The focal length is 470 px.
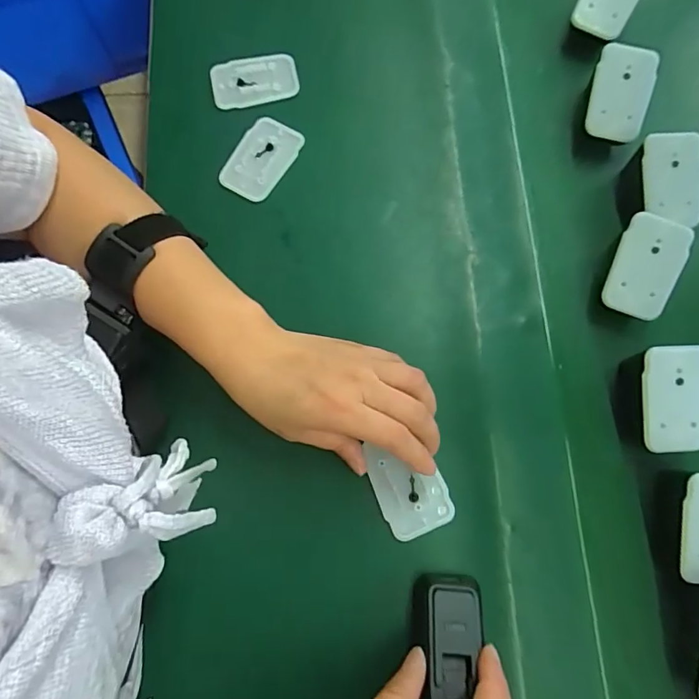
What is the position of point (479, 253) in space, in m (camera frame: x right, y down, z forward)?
(0.097, -0.071, 0.351)

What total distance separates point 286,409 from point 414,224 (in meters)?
0.177

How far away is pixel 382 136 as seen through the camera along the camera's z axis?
373 mm

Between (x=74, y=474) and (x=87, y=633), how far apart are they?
6.2cm

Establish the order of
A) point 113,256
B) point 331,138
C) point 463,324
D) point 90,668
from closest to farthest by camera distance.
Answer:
point 90,668
point 113,256
point 463,324
point 331,138

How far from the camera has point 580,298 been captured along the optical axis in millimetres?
363

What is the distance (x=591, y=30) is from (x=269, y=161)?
0.910 feet

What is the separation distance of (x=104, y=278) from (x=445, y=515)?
0.864 feet

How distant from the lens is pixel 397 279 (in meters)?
0.352

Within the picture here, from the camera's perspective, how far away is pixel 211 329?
273mm

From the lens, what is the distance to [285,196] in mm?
366

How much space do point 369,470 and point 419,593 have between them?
8.2 centimetres

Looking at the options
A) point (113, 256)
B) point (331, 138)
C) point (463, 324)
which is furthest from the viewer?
point (331, 138)

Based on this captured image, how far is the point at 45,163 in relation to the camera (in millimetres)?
267

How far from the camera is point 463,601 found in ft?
0.930

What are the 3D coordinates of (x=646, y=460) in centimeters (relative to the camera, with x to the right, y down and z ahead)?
(20.5, 7.7, 32.5)

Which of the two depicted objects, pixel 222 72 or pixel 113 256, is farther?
pixel 222 72

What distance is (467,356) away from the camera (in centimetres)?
34.0

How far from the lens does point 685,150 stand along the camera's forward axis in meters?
0.329

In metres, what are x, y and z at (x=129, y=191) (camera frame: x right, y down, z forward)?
(-0.141, -0.101, 0.302)

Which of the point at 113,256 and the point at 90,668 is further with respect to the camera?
the point at 113,256

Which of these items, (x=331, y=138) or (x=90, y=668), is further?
(x=331, y=138)

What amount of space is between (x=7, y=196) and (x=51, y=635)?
0.218 metres
